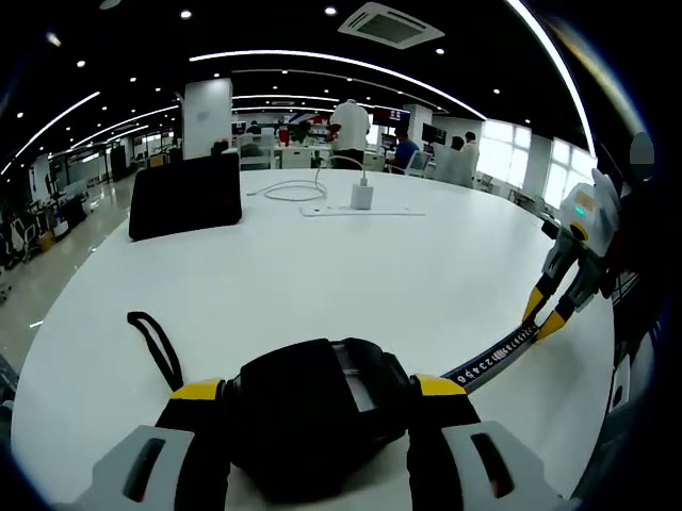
How much deeper does the spot at pixel <151, 299> sit in the image than the black tape measure case seen at <321, 409>? Answer in a sentence.
Compared with the black tape measure case seen at <321, 409>, the spot at pixel <151, 299> is farther from the lens by 13.7 cm.

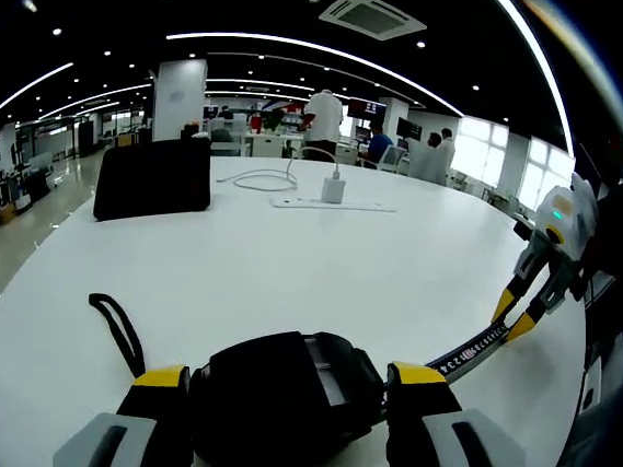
How much deeper does the spot at pixel <147, 85> sit in the image than the black tape measure case seen at <286, 397>? Answer in a sentence.
Compared with the black tape measure case seen at <286, 397>, the spot at pixel <147, 85> is farther from the lens by 365.6 cm.

